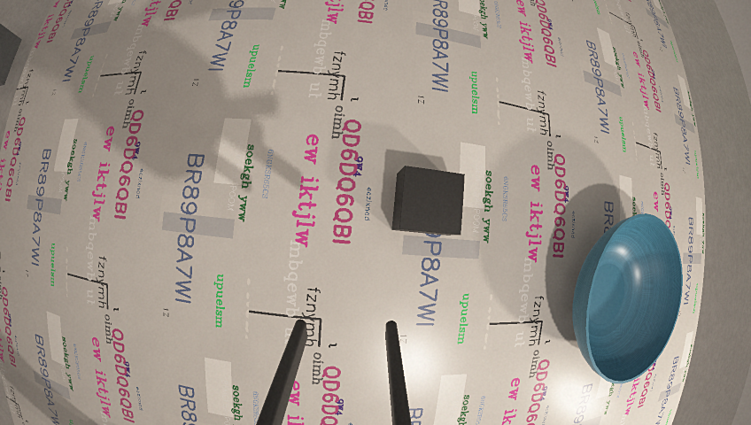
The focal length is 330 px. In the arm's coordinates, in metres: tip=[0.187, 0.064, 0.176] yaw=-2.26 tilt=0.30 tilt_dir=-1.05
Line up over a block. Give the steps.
Block: pixel (429, 201)
Spot straight below the gripper: (340, 284)
Error right in the image ~ 0.067 m
Error up in the image ~ 0.065 m
Image right, in the arm's axes = (cos(yaw), sin(yaw)) = (cos(-2.26), sin(-2.26)) = (-0.636, -0.772)
Image up, in the arm's axes = (-sin(yaw), cos(yaw)) = (0.772, -0.636)
Move = error right * image right + error up * image up = 0.067 * (-0.636, -0.772) + 0.065 * (0.772, -0.636) = (0.008, -0.093) m
New position = tip + move = (0.187, 0.064) + (0.008, -0.093) = (0.195, -0.029) m
Distance to move = sqrt(0.008**2 + (-0.093)**2) = 0.093 m
Lined up before moving (within 0.02 m)? 0.093 >= 0.02, so no
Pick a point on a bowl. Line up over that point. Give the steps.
Bowl: pixel (628, 297)
Spot straight below the gripper: (340, 284)
Error right in the image ~ 0.328 m
Error up in the image ~ -0.039 m
Image right, in the arm's axes = (cos(yaw), sin(yaw)) = (cos(-2.26), sin(-2.26)) = (-0.636, -0.772)
Image up, in the arm's axes = (-sin(yaw), cos(yaw)) = (0.772, -0.636)
Move = error right * image right + error up * image up = 0.328 * (-0.636, -0.772) + (-0.039) * (0.772, -0.636) = (-0.239, -0.228) m
New position = tip + move = (0.187, 0.064) + (-0.239, -0.228) = (-0.052, -0.164) m
Distance to move = sqrt((-0.239)**2 + (-0.228)**2) = 0.330 m
Lined up before moving (within 0.02 m)? 0.330 >= 0.02, so no
